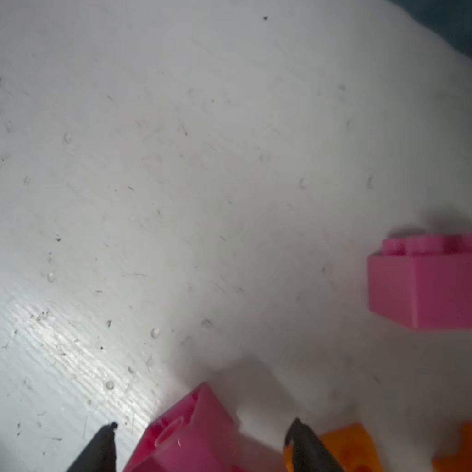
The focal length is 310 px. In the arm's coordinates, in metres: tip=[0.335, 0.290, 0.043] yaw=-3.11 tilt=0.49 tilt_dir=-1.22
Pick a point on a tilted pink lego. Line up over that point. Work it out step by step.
Tilted pink lego: pixel (176, 460)
Where the gripper would land: (202, 440)
Gap right in the image ≈ -0.008 m
Gap up in the image ≈ -0.007 m
Image right, in the arm's axes = (cos(yaw), sin(yaw)) = (cos(-3.11), sin(-3.11)) = (-1.000, -0.032)
Image up, in the arm's axes = (-sin(yaw), cos(yaw)) = (0.032, -1.000)
Move = gap right × image right + gap up × image up = -0.008 × (-1.000, -0.032) + (-0.007) × (0.032, -1.000) = (0.008, 0.007) m
Target = tip + move = (0.335, 0.290) + (0.008, 0.007) = (0.343, 0.297) m
Length of the move = √(0.008² + 0.007²) = 0.011 m
Lined up before moving (within 0.02 m)? 0.011 < 0.02, so yes
